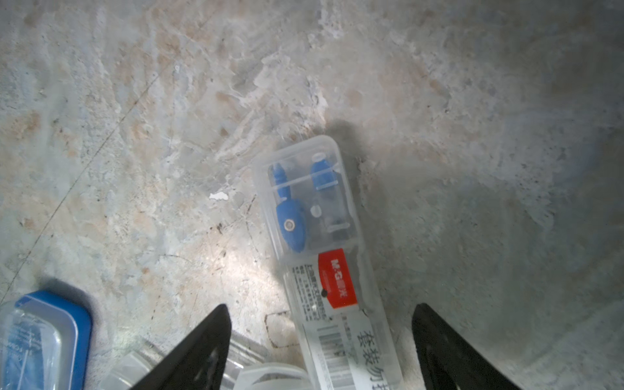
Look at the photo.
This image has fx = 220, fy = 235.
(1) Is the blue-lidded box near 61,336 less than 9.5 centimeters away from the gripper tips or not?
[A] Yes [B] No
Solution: [B]
